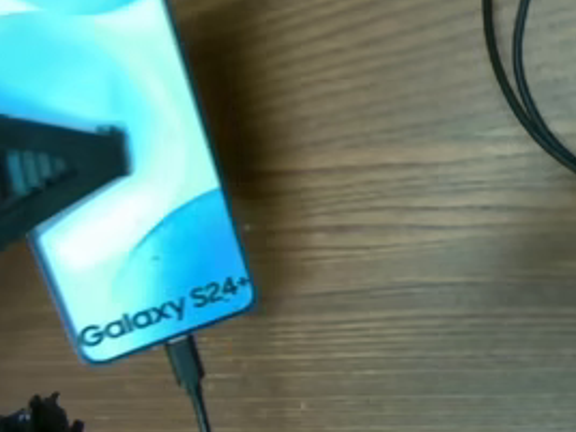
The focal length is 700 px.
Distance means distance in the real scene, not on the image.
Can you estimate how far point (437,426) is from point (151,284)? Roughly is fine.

around 16 cm

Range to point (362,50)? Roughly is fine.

around 35 cm

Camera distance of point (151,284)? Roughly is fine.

around 30 cm

